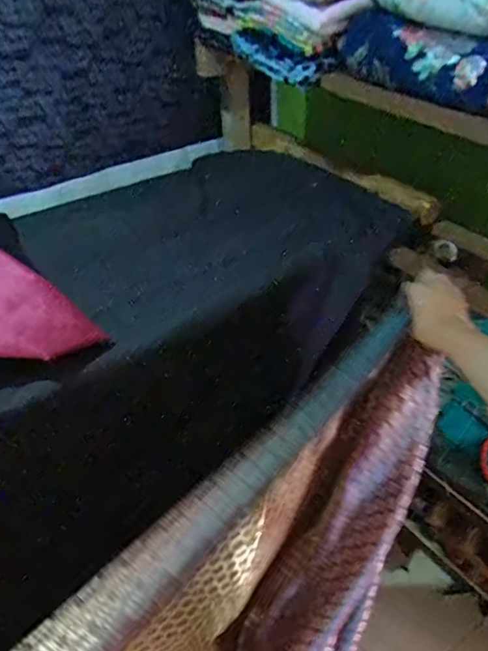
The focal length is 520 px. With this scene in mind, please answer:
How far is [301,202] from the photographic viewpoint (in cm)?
102.5

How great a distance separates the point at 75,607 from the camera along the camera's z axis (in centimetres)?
33.5

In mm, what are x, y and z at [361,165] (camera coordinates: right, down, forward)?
(225, -303, 1003)

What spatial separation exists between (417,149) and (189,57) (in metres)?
0.559

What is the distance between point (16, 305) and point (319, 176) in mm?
631

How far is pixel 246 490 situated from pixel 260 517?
0.853 feet

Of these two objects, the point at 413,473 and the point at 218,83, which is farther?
the point at 218,83

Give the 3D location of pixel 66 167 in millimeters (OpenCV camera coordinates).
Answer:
(-381, -337, 1154)

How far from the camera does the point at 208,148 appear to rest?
133.5cm

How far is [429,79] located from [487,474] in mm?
593

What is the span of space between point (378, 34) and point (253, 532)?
738 millimetres

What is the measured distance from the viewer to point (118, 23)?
1077mm

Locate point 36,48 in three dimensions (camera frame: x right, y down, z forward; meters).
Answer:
(-0.386, -0.515, 1.024)

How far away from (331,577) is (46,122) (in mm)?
1013

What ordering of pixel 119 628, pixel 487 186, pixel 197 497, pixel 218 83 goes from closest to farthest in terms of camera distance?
pixel 119 628, pixel 197 497, pixel 487 186, pixel 218 83

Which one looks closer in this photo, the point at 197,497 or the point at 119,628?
the point at 119,628

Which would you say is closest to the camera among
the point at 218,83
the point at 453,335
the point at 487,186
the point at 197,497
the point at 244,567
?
the point at 197,497

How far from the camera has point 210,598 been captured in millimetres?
649

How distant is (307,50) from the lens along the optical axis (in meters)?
0.864

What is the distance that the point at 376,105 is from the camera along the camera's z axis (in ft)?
2.692

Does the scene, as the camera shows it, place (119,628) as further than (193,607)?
No

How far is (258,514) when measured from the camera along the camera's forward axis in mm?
625

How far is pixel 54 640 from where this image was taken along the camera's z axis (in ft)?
1.035
